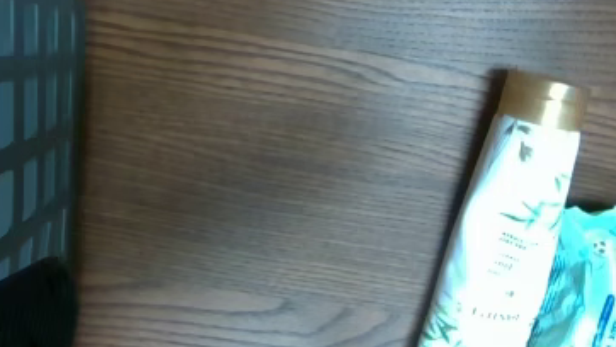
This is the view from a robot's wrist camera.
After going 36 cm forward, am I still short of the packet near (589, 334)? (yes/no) no
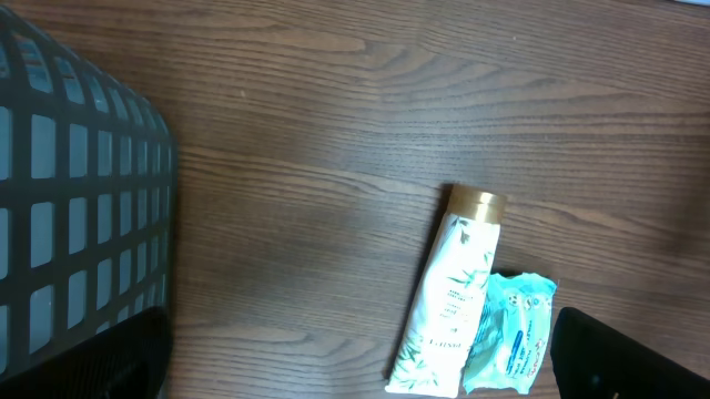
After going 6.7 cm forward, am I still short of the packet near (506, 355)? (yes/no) yes
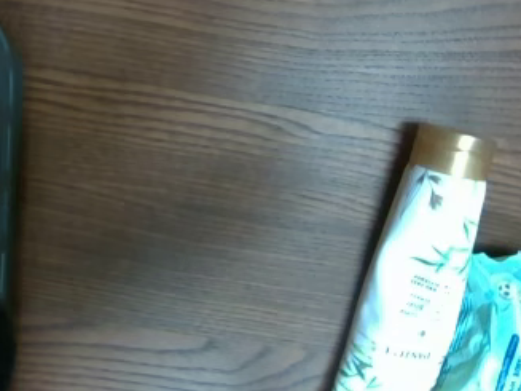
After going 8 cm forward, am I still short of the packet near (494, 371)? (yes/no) yes
